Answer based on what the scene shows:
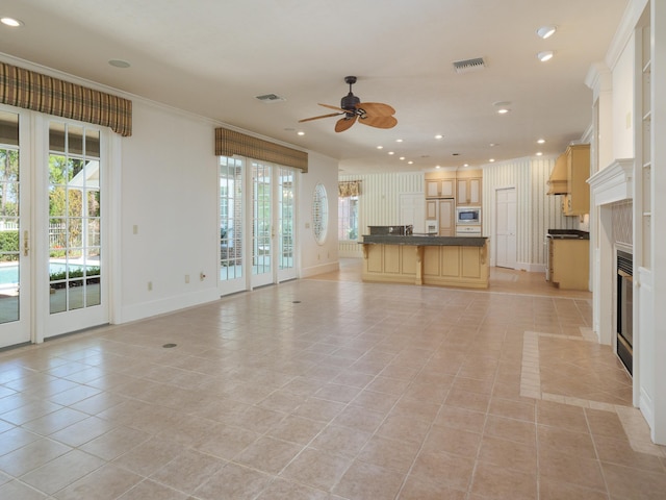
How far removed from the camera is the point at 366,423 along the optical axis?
8.27ft

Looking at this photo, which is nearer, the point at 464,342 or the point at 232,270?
the point at 464,342

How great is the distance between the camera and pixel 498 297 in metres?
6.73

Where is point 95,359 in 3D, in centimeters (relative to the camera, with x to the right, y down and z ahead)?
(-214, 99, 371)

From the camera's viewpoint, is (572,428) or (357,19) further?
(357,19)

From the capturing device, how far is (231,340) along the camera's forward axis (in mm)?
4359

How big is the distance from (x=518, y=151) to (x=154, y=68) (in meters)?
7.86

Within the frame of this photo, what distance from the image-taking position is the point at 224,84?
4801 mm

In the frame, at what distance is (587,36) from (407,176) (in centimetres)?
943

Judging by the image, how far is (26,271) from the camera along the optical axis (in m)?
4.19

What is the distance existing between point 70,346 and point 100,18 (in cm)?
303

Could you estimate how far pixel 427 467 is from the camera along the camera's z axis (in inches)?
81.0

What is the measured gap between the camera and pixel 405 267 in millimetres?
8453

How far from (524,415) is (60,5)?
4330 millimetres

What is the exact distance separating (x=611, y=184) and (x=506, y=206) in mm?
8069

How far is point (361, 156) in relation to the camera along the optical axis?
990cm

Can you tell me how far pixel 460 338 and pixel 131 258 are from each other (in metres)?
4.08

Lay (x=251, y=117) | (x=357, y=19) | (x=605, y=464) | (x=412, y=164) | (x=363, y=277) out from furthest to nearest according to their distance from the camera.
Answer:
1. (x=412, y=164)
2. (x=363, y=277)
3. (x=251, y=117)
4. (x=357, y=19)
5. (x=605, y=464)

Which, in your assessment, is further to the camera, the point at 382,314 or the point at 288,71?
the point at 382,314

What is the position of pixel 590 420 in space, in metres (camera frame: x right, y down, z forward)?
(1.59, 1.05, 2.55)

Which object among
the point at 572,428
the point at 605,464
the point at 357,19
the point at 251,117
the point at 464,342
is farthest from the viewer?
the point at 251,117

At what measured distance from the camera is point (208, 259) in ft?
21.4

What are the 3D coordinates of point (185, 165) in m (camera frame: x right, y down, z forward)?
(-2.15, -1.24, 6.03)
